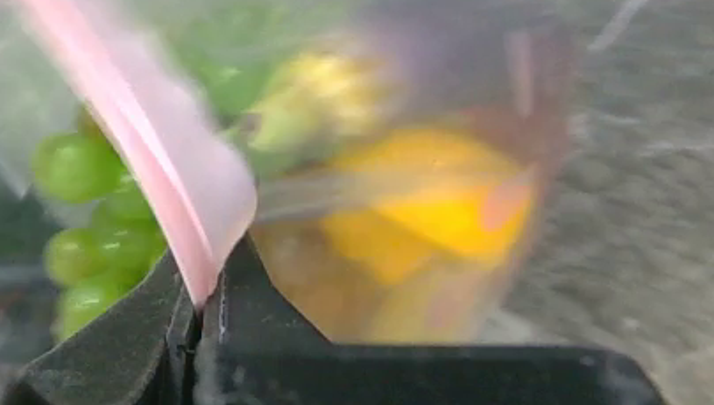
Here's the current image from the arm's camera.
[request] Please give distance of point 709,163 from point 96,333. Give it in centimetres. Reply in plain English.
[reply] Around 43 cm, point to point.
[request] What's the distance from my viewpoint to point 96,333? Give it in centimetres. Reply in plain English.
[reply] Roughly 9 cm.
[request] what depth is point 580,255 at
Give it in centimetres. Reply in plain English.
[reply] Around 47 cm.
